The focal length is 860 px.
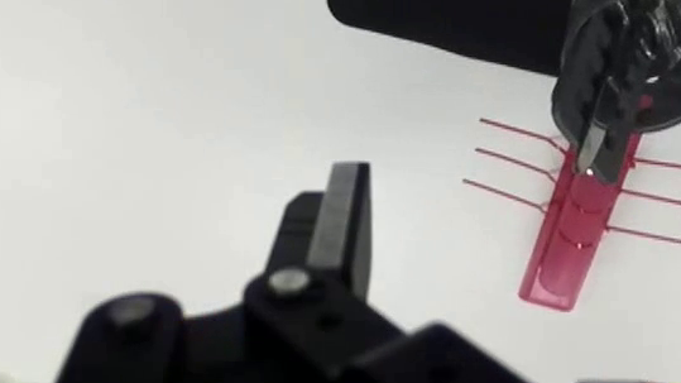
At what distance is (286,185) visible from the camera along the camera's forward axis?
661 mm

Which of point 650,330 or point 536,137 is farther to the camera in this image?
point 650,330

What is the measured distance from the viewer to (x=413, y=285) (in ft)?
2.26

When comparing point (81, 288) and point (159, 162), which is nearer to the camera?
point (159, 162)

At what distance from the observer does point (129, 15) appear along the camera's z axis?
1.996 feet

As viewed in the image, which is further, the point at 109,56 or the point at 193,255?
the point at 193,255

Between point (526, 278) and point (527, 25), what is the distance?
0.687 ft

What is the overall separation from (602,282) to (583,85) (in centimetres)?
28.1

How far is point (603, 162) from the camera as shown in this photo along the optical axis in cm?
39.5

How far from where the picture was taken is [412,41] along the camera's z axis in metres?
0.57

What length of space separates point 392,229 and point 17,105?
11.70 inches

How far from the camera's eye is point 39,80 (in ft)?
2.16

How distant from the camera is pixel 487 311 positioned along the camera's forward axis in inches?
27.03

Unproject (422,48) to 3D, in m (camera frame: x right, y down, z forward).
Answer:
(0.055, -0.095, 0.569)

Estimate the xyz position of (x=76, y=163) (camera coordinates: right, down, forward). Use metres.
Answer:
(-0.201, -0.024, 0.696)

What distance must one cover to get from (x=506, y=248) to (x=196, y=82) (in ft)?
0.84

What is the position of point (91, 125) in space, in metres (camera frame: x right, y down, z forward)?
(-0.184, -0.051, 0.671)

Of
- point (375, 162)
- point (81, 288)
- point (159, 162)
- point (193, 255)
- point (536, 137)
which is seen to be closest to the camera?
point (536, 137)

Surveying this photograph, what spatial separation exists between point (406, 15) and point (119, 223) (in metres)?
0.30

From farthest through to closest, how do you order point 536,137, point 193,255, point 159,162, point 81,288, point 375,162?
point 81,288 → point 193,255 → point 159,162 → point 375,162 → point 536,137

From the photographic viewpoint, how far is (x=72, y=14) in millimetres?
619

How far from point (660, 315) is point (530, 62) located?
0.771 ft

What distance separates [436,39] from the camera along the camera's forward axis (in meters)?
0.56
